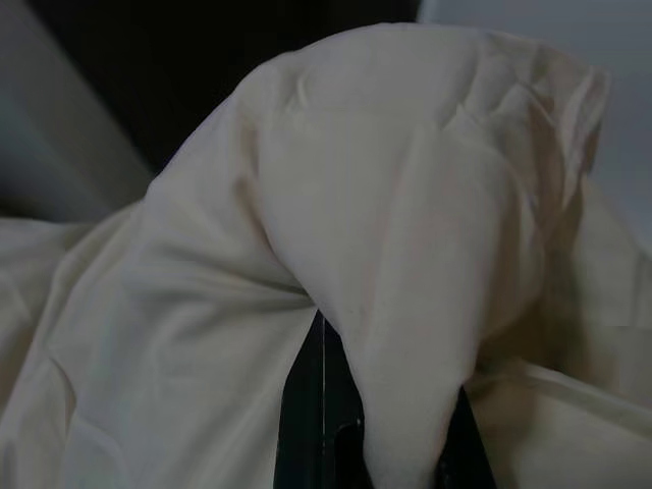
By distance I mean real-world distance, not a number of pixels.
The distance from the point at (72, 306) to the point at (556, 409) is 0.181 meters.
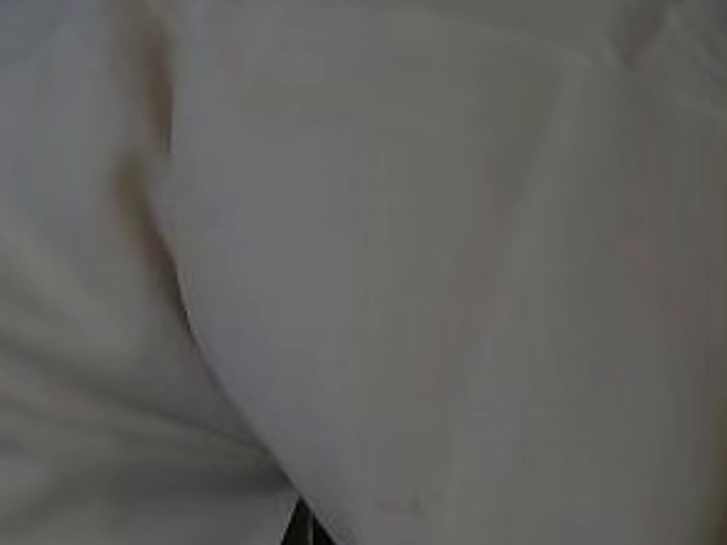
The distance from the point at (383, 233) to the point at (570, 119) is 0.022 meters.
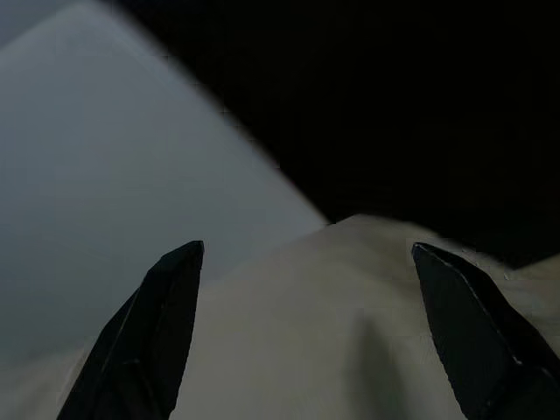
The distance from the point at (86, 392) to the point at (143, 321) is 0.015 meters.
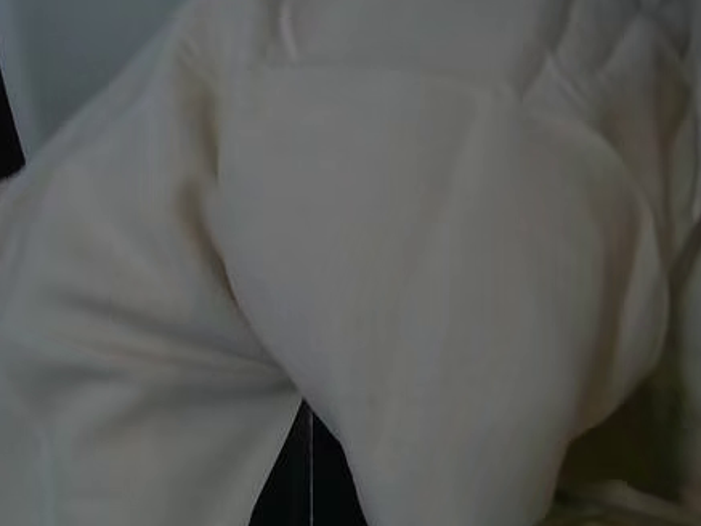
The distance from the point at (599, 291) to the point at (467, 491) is 0.029 meters.
